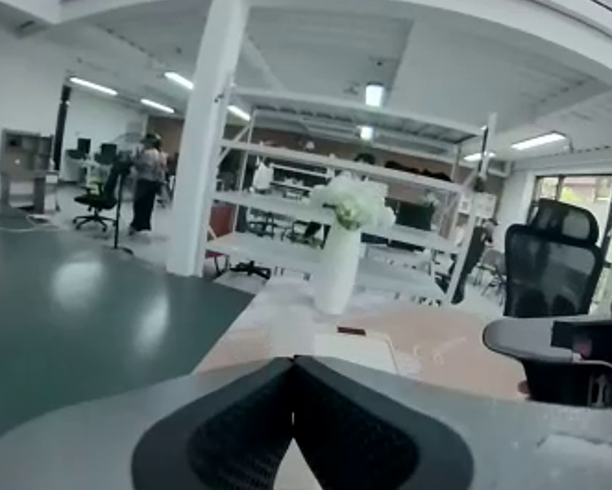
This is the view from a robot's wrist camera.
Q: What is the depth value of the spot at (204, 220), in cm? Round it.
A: The camera is 213 cm from the spot at (204, 220).
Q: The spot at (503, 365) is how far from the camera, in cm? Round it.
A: Roughly 44 cm from the viewpoint.
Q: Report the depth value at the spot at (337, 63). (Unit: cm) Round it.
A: I'd say 318 cm.
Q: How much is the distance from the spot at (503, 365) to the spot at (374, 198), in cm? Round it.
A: I'd say 39 cm.
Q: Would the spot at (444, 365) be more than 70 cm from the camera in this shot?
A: Nope.
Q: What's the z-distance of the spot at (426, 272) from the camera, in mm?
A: It's roughly 2469 mm from the lens.
